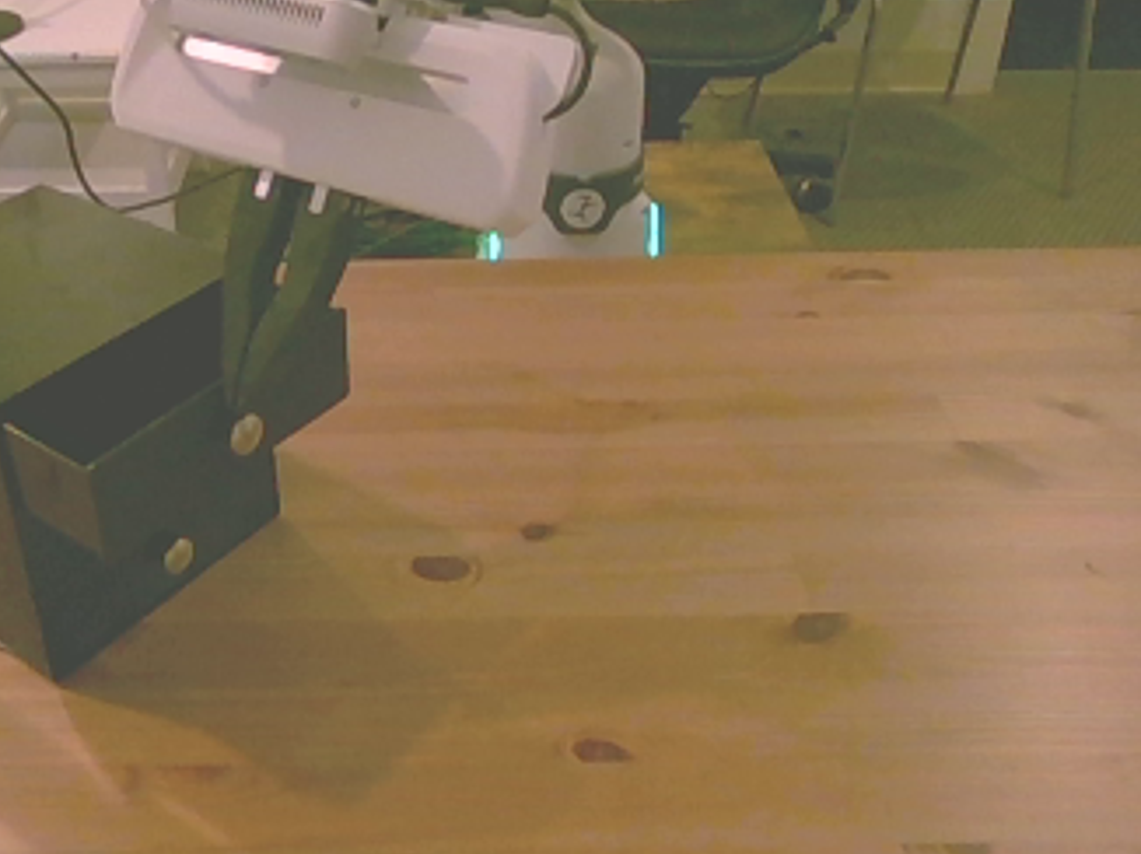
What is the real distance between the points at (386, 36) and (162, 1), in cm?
11.0
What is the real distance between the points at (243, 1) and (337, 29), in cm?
5.0
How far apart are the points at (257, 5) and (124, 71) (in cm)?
7.2
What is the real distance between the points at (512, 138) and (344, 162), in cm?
7.2
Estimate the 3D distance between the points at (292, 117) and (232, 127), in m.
0.029
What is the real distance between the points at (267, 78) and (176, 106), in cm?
4.6
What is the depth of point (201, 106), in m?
0.581
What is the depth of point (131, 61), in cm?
59.7
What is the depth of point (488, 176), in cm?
52.0
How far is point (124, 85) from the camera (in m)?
0.600
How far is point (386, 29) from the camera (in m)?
0.543
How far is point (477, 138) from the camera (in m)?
0.523
